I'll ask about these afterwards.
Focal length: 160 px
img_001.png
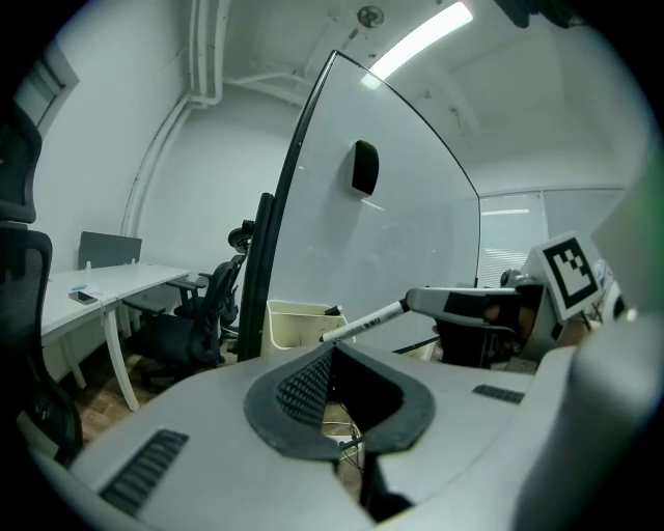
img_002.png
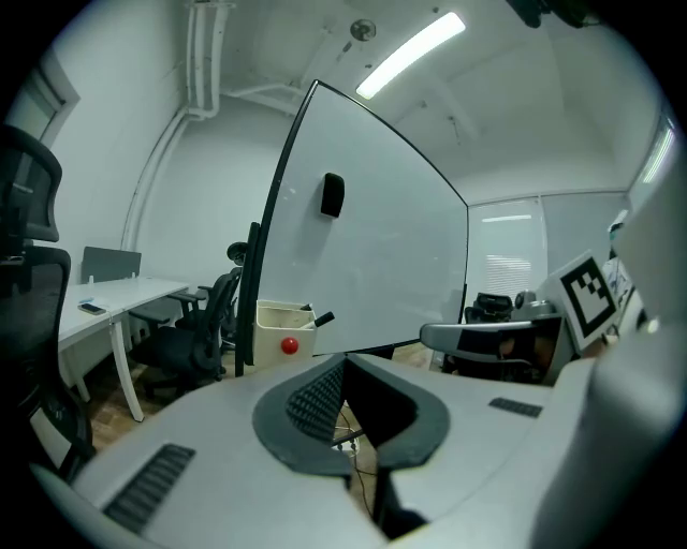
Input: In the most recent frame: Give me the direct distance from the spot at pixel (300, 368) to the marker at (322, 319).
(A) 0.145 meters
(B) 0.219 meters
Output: (B) 0.219 meters
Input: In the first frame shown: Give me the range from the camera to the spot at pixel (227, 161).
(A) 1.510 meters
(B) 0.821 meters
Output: (A) 1.510 meters
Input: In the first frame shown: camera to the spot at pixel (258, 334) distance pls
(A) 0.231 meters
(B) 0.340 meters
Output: (A) 0.231 meters
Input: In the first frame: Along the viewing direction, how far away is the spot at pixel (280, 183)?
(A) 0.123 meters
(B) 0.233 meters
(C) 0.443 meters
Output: (B) 0.233 meters
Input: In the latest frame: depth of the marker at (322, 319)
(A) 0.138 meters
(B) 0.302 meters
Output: (B) 0.302 meters
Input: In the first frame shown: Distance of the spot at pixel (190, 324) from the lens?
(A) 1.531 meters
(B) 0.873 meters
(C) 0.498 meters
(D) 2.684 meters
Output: (B) 0.873 meters
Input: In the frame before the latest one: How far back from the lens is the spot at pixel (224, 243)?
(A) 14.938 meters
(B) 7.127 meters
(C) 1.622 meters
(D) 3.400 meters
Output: (C) 1.622 meters
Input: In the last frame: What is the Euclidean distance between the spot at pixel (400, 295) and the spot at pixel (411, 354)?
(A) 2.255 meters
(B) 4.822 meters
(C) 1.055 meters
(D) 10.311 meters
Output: (A) 2.255 meters
